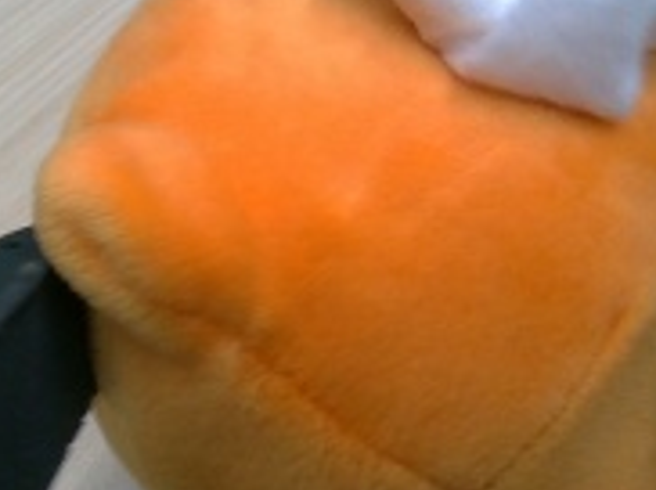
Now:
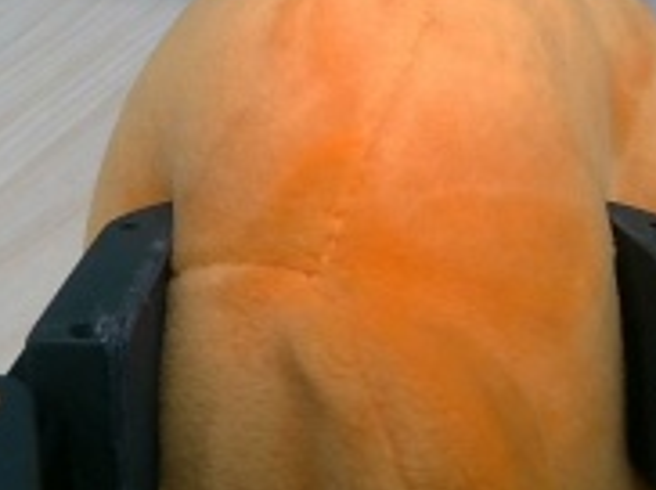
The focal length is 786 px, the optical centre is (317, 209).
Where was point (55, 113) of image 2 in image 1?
[32, 87]
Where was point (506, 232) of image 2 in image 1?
[508, 291]
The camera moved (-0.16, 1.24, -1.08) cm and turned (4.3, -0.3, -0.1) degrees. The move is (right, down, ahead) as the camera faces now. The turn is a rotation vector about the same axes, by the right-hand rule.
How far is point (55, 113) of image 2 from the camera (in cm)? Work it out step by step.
In image 1: (32, 87)
Lens distortion: small
Corrected for the turn = (32, 87) rotated by (-4.3, 0.3, 0.1) degrees = (39, 147)
Parallax in y = 147 - 113 = 34 px
Pixels from centre = 147 - 209 = -62 px
Depth = (focal length * move down - pixels from centre * move ahead) / parallax = (786 * 1.24 - (-62) * (-1.08)) / 34 = (974.64 - 66.96) / 34 = 907.68 / 34 = 26.7 cm
